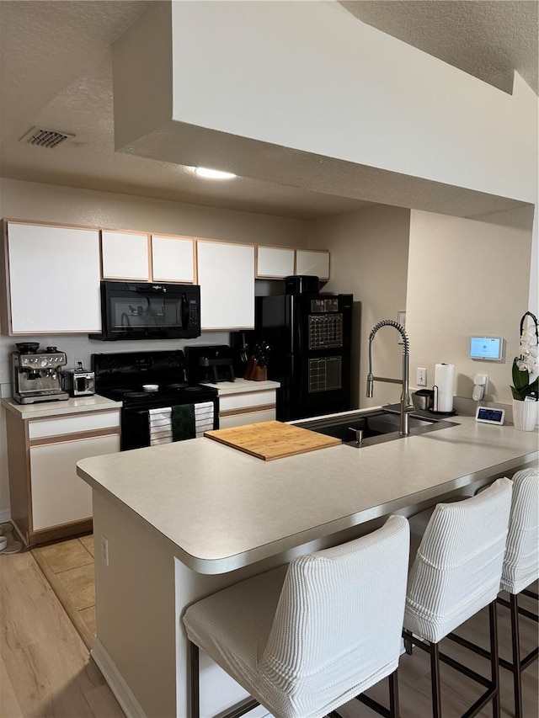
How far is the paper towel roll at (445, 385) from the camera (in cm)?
282.6
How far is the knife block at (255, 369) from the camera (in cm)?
428.1
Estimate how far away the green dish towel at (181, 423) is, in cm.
358.2
